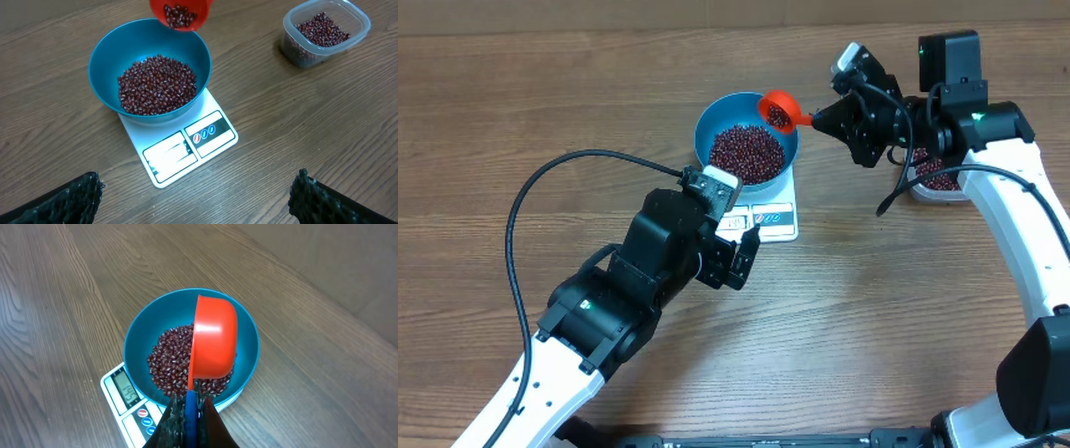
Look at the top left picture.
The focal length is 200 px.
- Quick one: fingertip distance to the scale seen at column 186, row 146 in m? Leave out the unit.
= 0.222
- If the end effector wanted to touch the bowl seen at column 102, row 62, how should it shift along each of its own axes in m?
= 0.142 to the left, 0.009 up, 0.223 forward
